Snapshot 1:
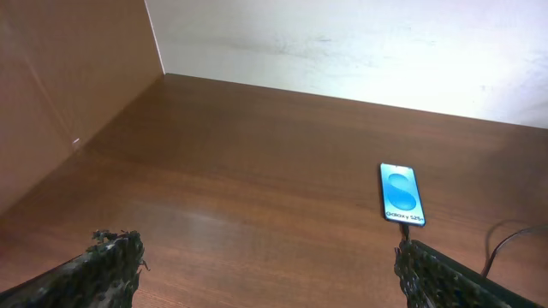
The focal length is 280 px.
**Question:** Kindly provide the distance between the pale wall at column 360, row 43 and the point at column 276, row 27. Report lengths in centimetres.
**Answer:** 23.1 cm

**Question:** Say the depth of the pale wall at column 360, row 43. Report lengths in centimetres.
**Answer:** 75.0 cm

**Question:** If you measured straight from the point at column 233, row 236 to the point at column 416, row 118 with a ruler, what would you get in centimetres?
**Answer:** 62.6 cm

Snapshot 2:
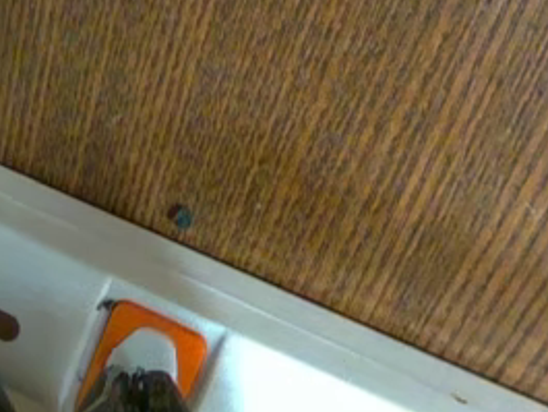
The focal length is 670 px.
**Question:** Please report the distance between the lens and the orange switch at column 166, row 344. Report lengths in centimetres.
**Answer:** 10.1 cm

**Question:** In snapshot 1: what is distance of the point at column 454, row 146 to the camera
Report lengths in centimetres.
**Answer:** 71.6 cm

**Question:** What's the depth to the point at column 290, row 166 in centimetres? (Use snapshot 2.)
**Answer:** 11.1 cm

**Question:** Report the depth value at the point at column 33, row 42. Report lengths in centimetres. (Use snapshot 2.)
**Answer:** 10.9 cm

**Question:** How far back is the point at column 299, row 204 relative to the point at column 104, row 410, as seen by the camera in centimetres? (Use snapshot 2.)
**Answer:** 3.6 cm

